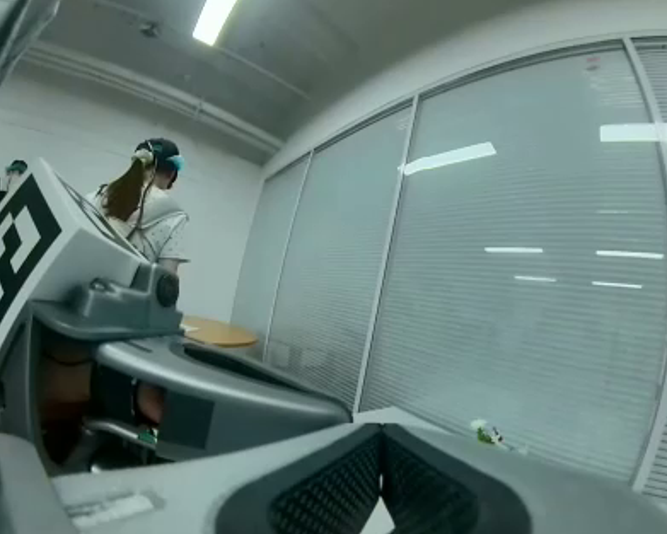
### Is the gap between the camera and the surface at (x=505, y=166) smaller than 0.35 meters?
No.

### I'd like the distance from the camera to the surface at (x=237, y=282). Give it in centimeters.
About 305 centimeters.

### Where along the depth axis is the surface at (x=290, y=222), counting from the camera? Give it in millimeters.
Close to 2237 millimeters.

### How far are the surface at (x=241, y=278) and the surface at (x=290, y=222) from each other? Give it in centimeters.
About 113 centimeters, straight-line.

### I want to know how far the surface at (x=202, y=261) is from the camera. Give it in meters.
The surface at (x=202, y=261) sits about 2.87 meters away.

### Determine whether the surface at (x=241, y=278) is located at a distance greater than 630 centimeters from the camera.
No.

